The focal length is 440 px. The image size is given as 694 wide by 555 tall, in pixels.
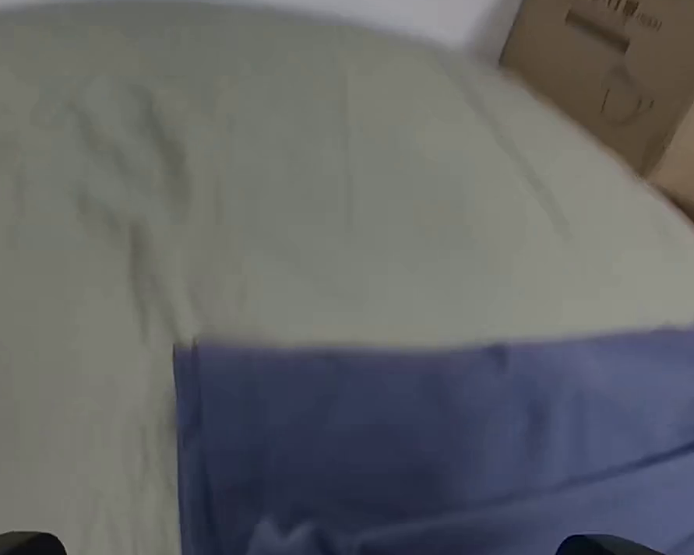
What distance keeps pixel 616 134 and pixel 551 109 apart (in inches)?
6.15

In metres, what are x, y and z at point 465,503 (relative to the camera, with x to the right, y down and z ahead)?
(0.054, 0.098, 0.174)

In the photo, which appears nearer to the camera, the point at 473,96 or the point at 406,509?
the point at 406,509

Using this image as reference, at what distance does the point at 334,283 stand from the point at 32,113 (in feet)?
1.094

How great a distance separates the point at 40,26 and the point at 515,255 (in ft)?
2.594

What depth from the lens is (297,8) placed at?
914 millimetres

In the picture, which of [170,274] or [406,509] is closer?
[406,509]

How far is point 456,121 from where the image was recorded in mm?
551

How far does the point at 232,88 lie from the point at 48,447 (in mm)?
405

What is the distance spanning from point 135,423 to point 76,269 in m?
0.104

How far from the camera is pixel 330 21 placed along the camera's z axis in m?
0.872

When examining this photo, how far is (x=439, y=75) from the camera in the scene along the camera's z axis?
2.402 ft

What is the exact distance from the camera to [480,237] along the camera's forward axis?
35.3 cm

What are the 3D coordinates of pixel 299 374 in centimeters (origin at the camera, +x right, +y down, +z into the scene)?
(-2.2, 4.6, 20.3)

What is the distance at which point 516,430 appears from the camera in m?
0.211

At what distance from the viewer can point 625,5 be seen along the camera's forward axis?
2.342ft

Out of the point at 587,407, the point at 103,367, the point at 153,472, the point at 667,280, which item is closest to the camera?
the point at 153,472

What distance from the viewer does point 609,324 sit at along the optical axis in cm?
32.6

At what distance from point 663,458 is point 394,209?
0.260m

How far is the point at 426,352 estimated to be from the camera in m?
0.240

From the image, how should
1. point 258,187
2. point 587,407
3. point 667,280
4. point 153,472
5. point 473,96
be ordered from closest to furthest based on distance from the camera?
point 153,472 < point 587,407 < point 258,187 < point 667,280 < point 473,96

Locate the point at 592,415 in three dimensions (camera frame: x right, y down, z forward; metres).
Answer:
(0.150, 0.079, 0.234)

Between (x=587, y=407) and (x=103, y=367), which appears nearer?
(x=103, y=367)
